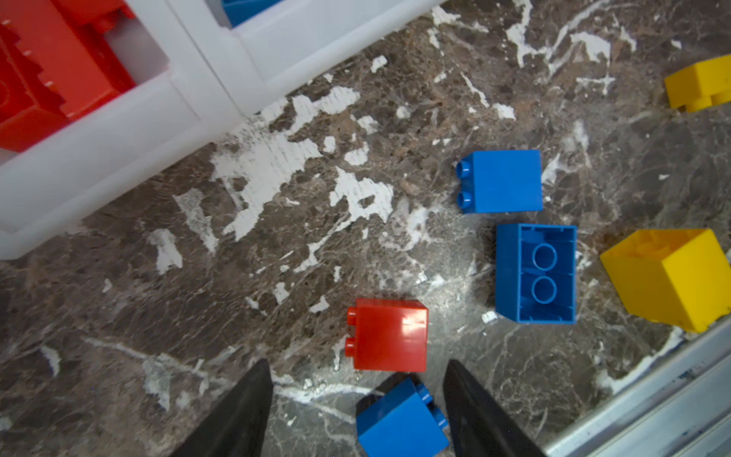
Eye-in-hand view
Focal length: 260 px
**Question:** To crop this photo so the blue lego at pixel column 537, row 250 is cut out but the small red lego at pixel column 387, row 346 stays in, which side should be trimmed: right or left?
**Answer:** right

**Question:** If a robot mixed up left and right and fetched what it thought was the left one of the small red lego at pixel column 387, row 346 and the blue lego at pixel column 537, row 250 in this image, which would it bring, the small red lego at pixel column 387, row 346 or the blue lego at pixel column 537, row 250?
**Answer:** the blue lego

